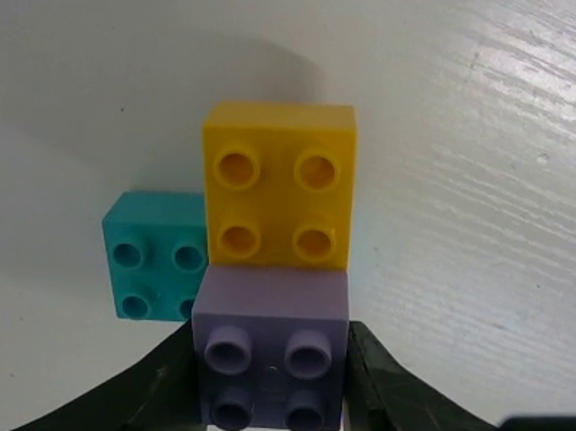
### I want a half-size crop that excludes the teal-blue square plastic brick at pixel (154, 230). Which half do I discard, left or right?
Left

### Is a leftward move in the image the correct choice for getting from the lilac brick at pixel (268, 325) to the teal-blue square plastic brick at pixel (154, 230)?
Yes

